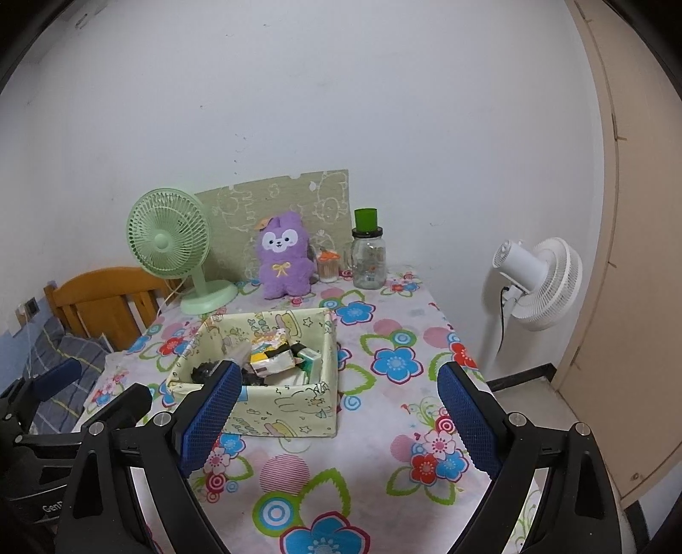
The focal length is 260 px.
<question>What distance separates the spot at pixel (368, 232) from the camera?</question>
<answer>roughly 56.8 centimetres</answer>
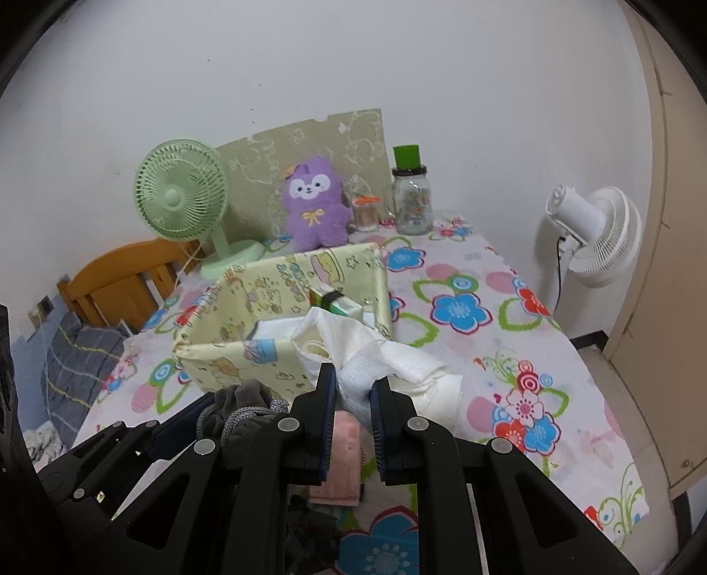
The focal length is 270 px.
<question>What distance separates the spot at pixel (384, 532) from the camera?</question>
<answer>roughly 14.4 centimetres</answer>
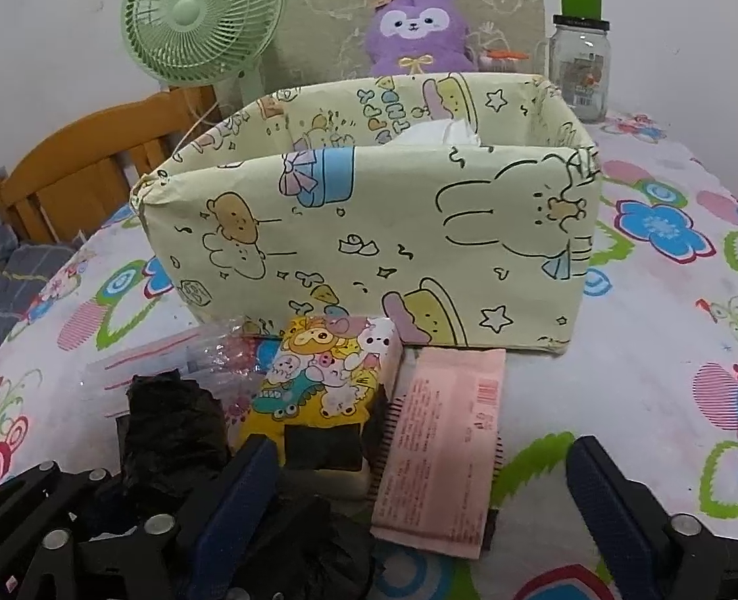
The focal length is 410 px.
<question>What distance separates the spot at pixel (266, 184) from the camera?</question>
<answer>roughly 13.9 centimetres</answer>
